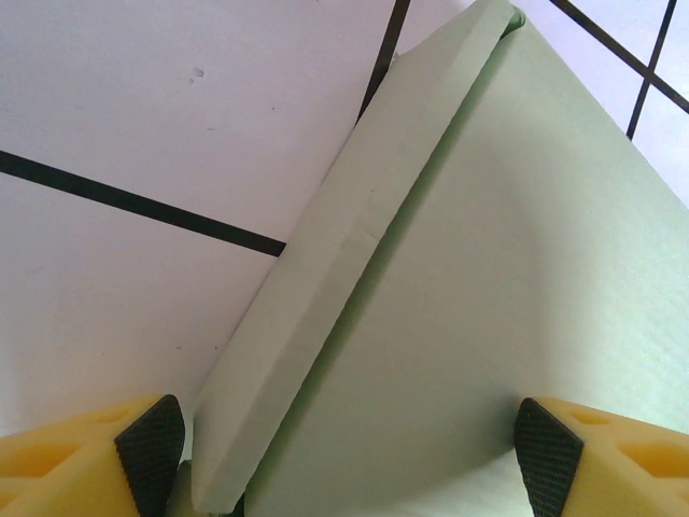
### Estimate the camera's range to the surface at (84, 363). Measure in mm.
Depth: 92 mm.

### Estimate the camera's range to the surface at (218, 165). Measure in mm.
Depth: 98 mm.

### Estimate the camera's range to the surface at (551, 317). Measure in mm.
Depth: 96 mm.

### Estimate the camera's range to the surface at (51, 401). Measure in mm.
Depth: 90 mm.

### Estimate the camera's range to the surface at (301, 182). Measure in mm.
Depth: 106 mm.

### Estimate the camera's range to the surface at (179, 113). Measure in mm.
Depth: 93 mm.

